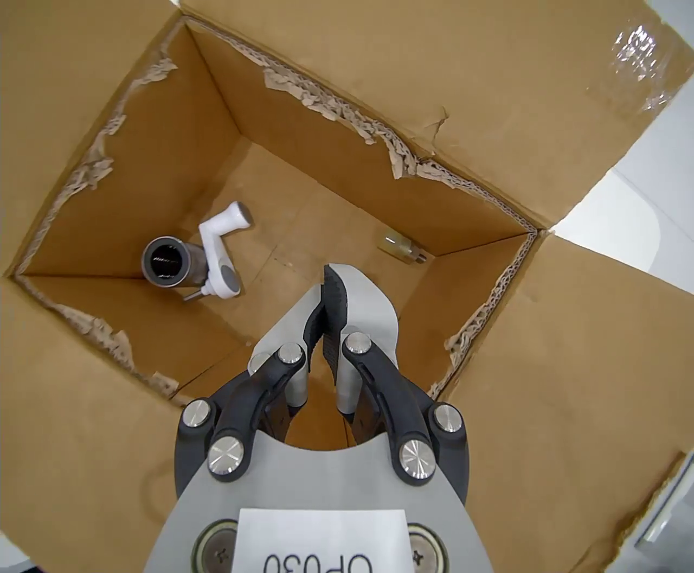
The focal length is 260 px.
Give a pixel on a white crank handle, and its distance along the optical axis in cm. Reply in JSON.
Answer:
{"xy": [218, 253], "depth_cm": 30.1}

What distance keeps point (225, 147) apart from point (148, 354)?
242mm

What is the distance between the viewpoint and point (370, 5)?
0.133 metres

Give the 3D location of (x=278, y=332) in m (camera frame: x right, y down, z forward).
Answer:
(-0.018, 0.019, 0.098)

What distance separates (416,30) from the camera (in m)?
0.132

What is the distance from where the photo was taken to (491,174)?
6.07 inches

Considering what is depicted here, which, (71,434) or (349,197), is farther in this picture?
(349,197)

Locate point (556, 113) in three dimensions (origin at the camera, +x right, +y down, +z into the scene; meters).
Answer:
(0.127, -0.093, 0.128)

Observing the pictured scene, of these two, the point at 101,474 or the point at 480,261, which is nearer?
the point at 101,474

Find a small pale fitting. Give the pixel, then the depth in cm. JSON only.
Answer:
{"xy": [400, 247], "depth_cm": 31.4}

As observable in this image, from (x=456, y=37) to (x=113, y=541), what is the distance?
0.364 meters

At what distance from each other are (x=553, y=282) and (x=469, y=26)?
0.156 meters

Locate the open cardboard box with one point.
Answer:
(335, 158)

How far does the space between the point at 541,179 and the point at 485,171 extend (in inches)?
1.31

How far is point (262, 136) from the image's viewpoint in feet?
0.965

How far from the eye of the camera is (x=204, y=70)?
0.215 metres

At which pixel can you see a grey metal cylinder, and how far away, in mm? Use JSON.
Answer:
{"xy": [168, 267], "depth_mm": 268}

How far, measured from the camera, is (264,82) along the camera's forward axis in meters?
0.189

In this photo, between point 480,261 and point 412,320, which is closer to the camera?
point 480,261

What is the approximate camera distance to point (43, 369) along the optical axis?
16.1 centimetres

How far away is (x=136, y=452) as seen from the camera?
16.1 centimetres
